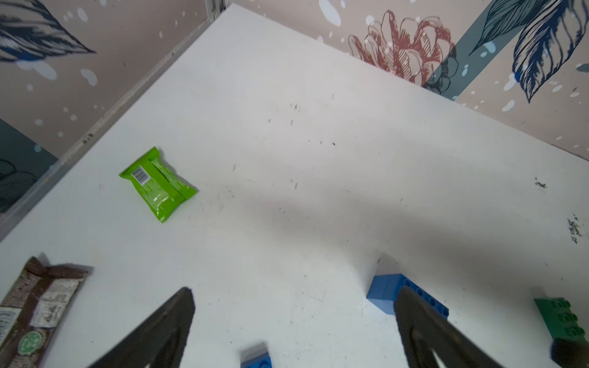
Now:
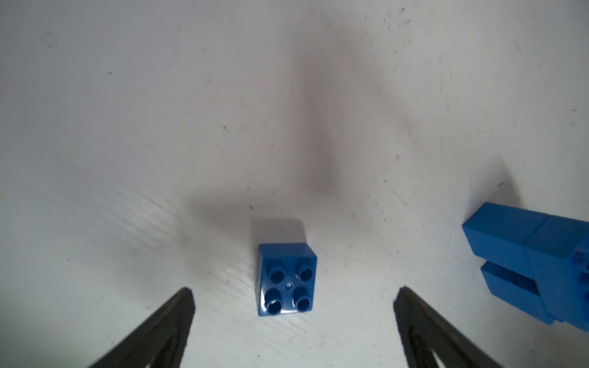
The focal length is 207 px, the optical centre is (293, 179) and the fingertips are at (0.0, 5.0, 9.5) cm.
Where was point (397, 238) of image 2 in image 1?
[326, 324]
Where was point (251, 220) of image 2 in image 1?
[232, 350]
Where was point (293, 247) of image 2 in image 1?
[260, 357]
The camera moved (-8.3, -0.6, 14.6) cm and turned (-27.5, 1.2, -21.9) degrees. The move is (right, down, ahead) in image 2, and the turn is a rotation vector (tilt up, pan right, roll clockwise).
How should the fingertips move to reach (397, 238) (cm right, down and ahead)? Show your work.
In image 1: (326, 324)
Lens distortion: small
With the camera's turn undone = (326, 324) rotated by (27.5, -1.2, 21.9) degrees = (287, 209)
Disparity in x = 287 - 397 = -110 px
Pixels from centre = 287 - 293 = -6 px
Depth = (focal length * move right - pixels from centre * move ahead) / disparity = (207 * (-8.3) - (-6) * 14.6) / (-110) = (-1718.1 - (-87.6)) / (-110) = -1630.5 / (-110) = 14.8 cm
Right of the camera ~ 7.5 cm
Down from the camera ~ 3.9 cm
Offset = (right, down, depth) - fingertips = (7.5, 3.9, 14.8) - (0.0, 5.0, 9.5) = (7.5, -1.1, 5.3) cm
Would closing now pinch that exact spot? no
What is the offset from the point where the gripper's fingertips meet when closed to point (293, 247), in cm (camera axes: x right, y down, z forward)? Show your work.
In image 1: (260, 357)
Lens distortion: small
With the camera's turn undone = (260, 357) rotated by (27.5, -1.2, 21.9) degrees = (228, 211)
Disparity in x = 228 - 293 = -65 px
Pixels from centre = 228 - 293 = -65 px
Depth = (focal length * move right - pixels from centre * move ahead) / disparity = (207 * (-8.3) - (-65) * 14.6) / (-65) = (-1718.1 - (-949)) / (-65) = -769.1 / (-65) = 11.8 cm
Right of the camera ~ 0.0 cm
Down from the camera ~ 3.7 cm
Offset = (right, down, depth) - fingertips = (0.0, 3.7, 11.8) - (0.0, 5.0, 9.5) = (0.0, -1.3, 2.3) cm
Would closing now pinch that exact spot? no
